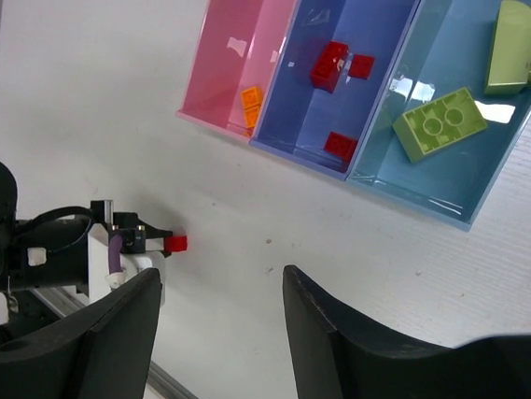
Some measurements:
> Is the pink bin seen at (244, 32) positioned on the right or on the left of the blue bin seen at (444, 56), as seen in the image?
left
> Seen from the wrist camera, is moving the red lego seen at (327, 70) toward the blue bin seen at (444, 56) a move to the right or to the left?
right
